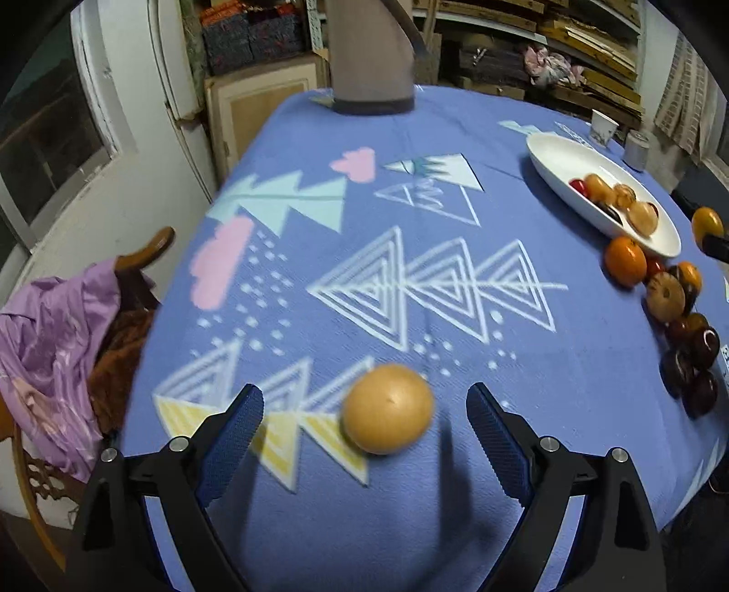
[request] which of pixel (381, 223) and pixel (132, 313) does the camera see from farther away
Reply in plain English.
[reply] Pixel (132, 313) sits farther back.
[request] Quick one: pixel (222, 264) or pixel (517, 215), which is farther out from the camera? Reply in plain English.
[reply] It's pixel (517, 215).
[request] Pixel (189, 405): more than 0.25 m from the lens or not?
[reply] no
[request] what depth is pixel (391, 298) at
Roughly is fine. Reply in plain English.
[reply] I'd say 0.18 m.
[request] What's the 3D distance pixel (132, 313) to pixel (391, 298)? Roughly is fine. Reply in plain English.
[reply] Around 0.52 m, point to point.
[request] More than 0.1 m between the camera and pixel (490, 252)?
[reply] yes
